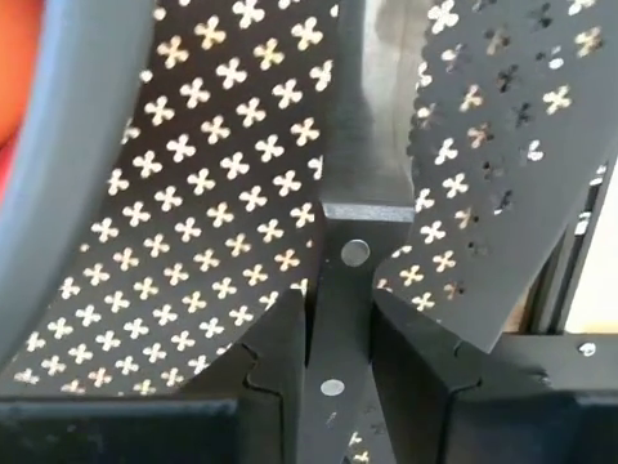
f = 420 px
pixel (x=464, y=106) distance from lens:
0.114 m
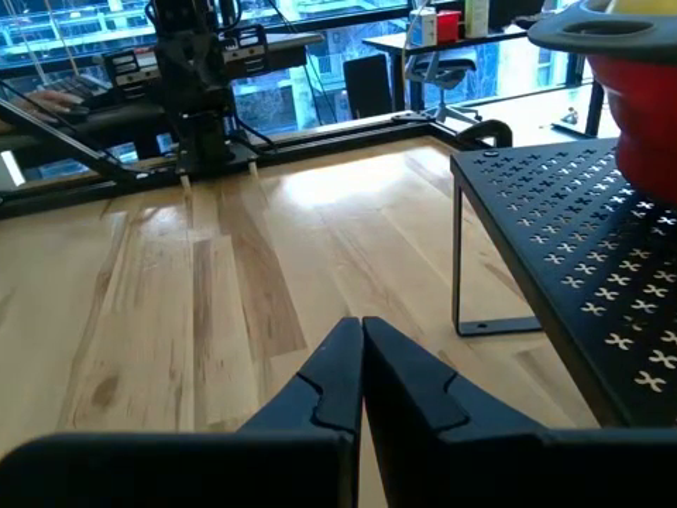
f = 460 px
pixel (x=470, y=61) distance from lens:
3.290 m
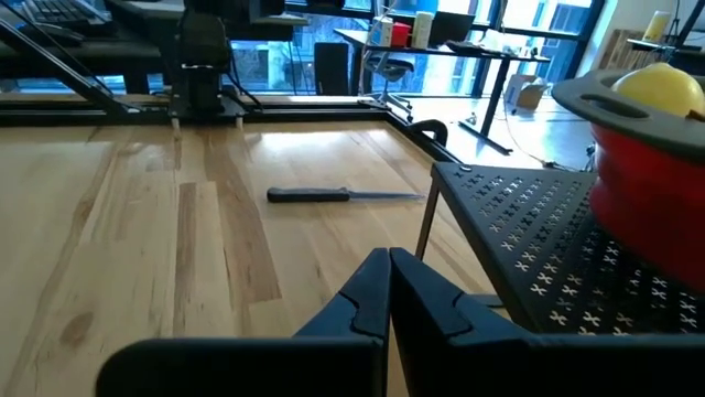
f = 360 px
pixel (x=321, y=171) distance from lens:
0.544 m
